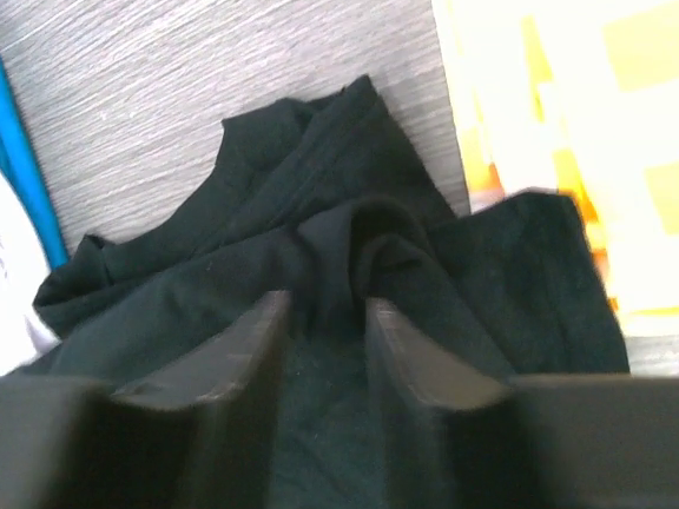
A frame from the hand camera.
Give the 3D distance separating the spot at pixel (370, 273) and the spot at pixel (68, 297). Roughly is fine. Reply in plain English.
The 3D distance between the spot at pixel (370, 273) and the spot at pixel (68, 297) comes to 17 cm.
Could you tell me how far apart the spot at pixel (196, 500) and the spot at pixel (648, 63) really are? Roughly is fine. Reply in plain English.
The Euclidean distance from the spot at pixel (196, 500) to the spot at pixel (648, 63) measures 17 cm.
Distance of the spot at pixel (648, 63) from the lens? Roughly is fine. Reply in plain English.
The spot at pixel (648, 63) appears at a camera distance of 14 cm.
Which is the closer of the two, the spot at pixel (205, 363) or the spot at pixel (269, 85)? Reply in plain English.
Out of the spot at pixel (205, 363) and the spot at pixel (269, 85), closest to the camera is the spot at pixel (205, 363).
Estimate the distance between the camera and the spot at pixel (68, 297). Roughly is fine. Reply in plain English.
Along the camera's viewing axis, the spot at pixel (68, 297) is 24 cm out.
